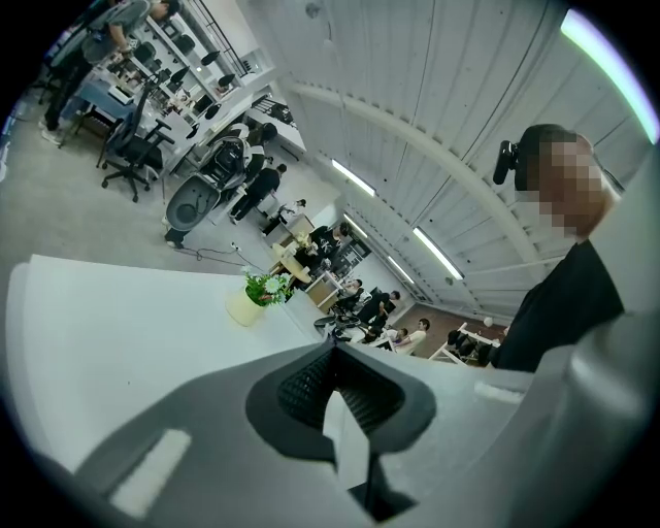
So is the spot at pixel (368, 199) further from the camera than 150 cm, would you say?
yes

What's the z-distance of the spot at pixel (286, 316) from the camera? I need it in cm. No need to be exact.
63 cm

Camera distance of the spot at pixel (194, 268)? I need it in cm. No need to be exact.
129 cm

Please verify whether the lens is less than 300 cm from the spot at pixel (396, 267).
no

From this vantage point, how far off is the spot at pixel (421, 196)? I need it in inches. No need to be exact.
89 in

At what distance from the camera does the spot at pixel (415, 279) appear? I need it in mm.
4181 mm

